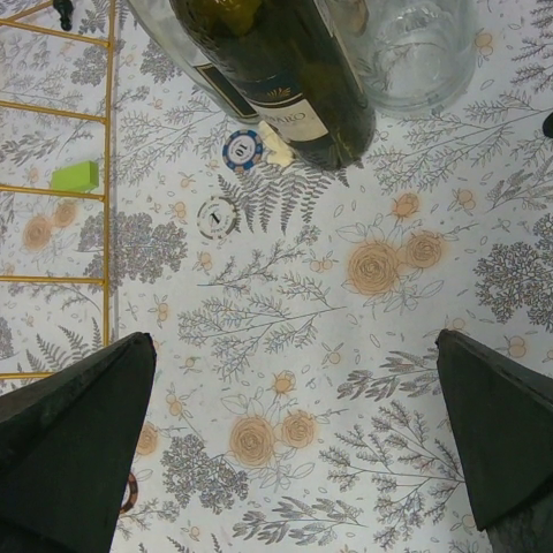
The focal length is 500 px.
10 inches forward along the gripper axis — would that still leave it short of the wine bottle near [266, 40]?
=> Nope.
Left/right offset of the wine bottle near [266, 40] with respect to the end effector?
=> Left 0.6 inches.
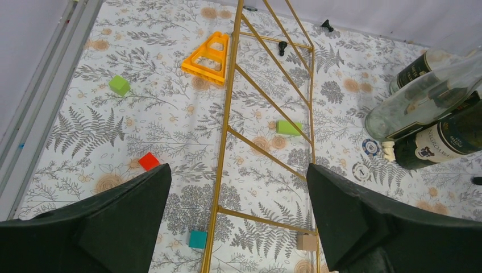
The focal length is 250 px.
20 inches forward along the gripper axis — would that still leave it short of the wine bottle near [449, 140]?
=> Nope.
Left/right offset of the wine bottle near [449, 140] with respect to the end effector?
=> Right 14.1 inches.
